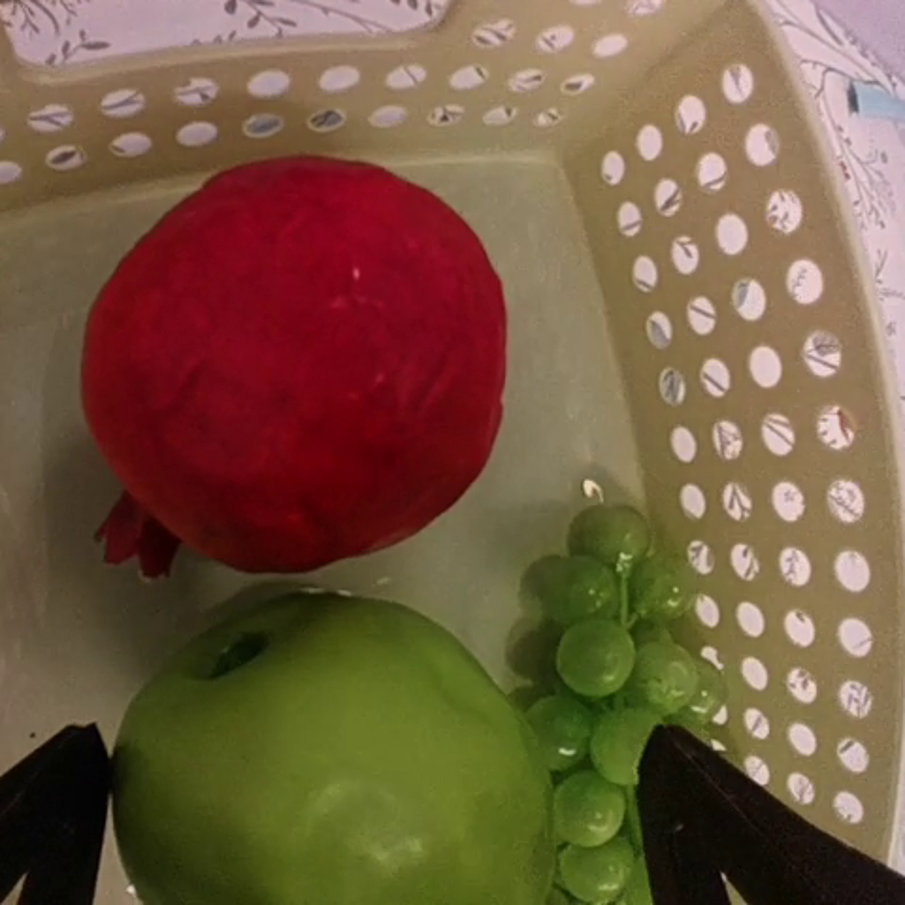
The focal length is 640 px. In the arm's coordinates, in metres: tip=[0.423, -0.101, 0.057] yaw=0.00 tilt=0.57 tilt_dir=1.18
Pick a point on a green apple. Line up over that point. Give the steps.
Green apple: at (325, 753)
Spot straight below the gripper: (373, 769)
Error right in the image ≈ -0.010 m
Error up in the image ≈ 0.010 m
Image right, in the arm's axes = (cos(yaw), sin(yaw)) = (cos(0.00), sin(0.00)) = (1.000, 0.000)
Image up, in the arm's axes = (-sin(yaw), cos(yaw)) = (0.000, 1.000)
Move = error right × image right + error up × image up = -0.010 × (1.000, 0.000) + 0.010 × (0.000, 1.000) = (-0.010, 0.010) m
New position = tip + move = (0.423, -0.101) + (-0.010, 0.010) = (0.413, -0.091) m
Length of the move = √((-0.010)² + 0.010²) = 0.014 m
Lined up to begin with (within 0.02 m)? 0.014 < 0.02, so yes
